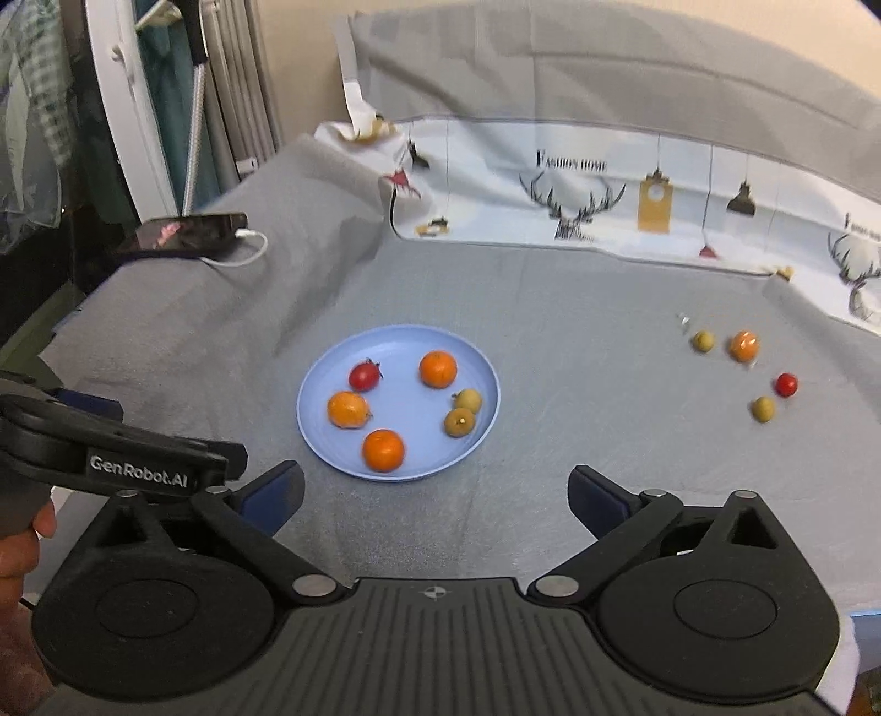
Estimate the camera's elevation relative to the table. 32.3 cm
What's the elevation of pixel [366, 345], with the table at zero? 1.9 cm
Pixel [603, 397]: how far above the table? 0.0 cm
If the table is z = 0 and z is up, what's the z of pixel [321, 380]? 2.1 cm
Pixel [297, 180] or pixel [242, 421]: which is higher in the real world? Pixel [297, 180]
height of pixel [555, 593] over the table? 25.8 cm
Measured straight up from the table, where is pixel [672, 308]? 0.0 cm
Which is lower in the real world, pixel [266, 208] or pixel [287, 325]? Pixel [287, 325]
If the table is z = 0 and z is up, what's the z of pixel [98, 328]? 16.7 cm
